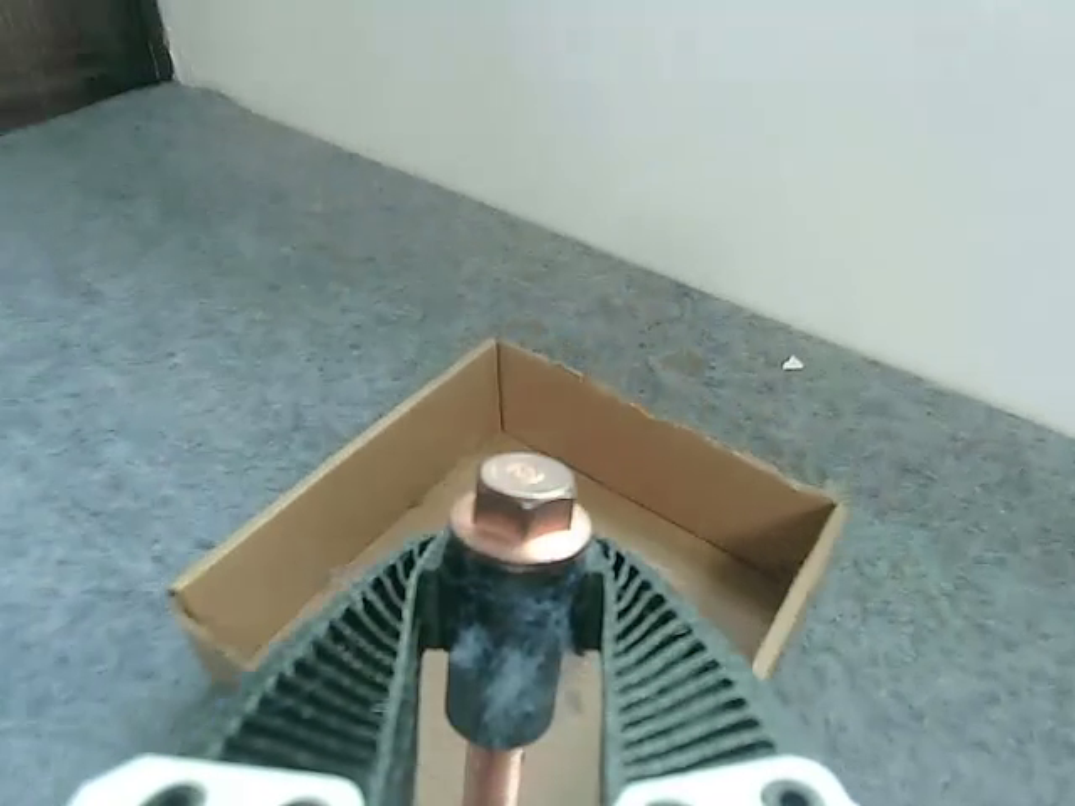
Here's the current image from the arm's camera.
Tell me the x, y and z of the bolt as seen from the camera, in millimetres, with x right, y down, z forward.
(-5, 13, 104)
